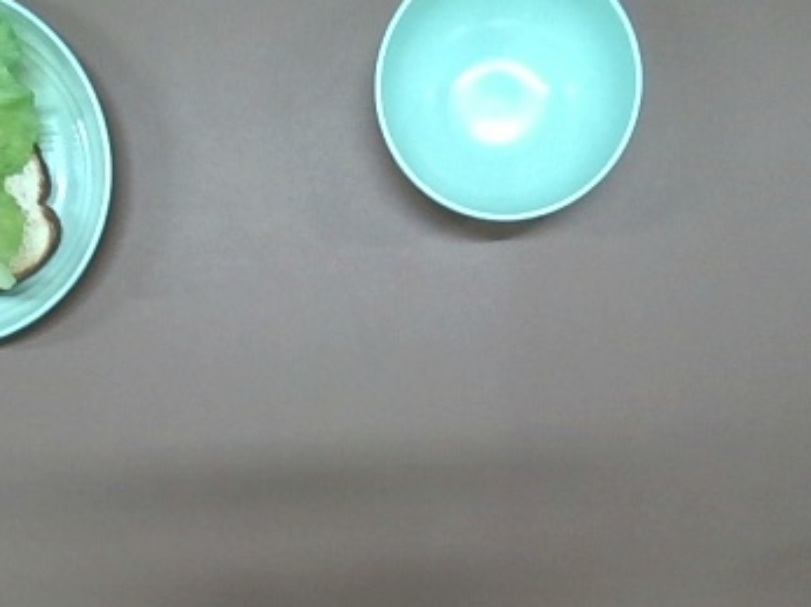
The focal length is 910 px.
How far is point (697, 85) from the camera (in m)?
0.508
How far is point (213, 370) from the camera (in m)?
0.535
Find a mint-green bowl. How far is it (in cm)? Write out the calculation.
Location: (508, 64)
Edge pixels: (375, 84), (641, 84)
Span in pixels = 641 - 375 = 266 px
Physical span ≈ 13.7 cm
Depth = focal length · physical span / span in pixels = 910 · 13.7 / 266 = 46.9 cm
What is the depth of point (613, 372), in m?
0.532
